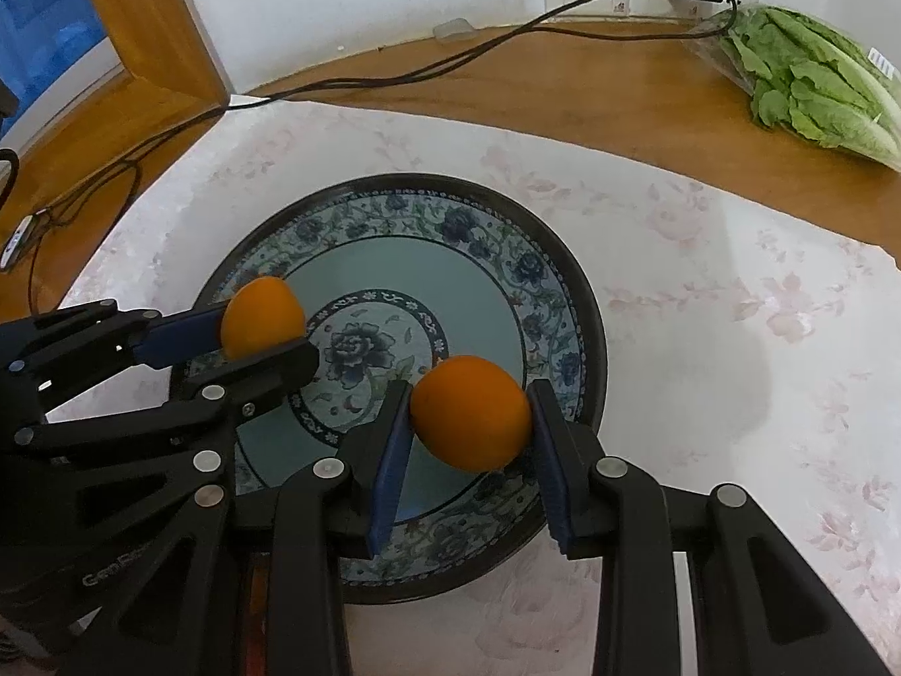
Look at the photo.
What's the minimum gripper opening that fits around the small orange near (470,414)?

about 32 mm

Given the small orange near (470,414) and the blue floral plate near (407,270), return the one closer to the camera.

the small orange

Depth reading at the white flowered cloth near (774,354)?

about 135 mm

